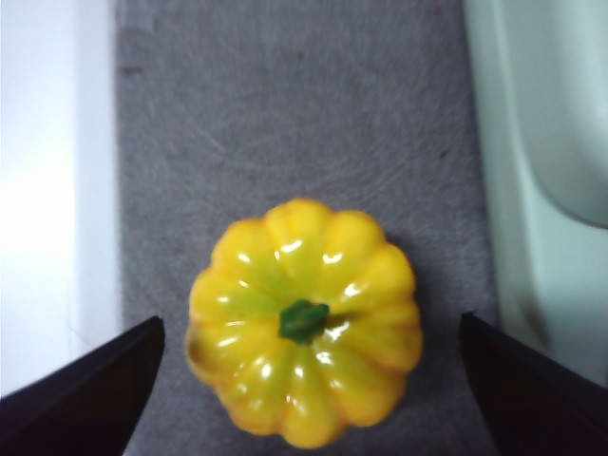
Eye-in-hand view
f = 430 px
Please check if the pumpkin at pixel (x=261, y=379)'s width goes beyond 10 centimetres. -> no
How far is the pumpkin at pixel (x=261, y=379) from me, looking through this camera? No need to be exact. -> 12 centimetres
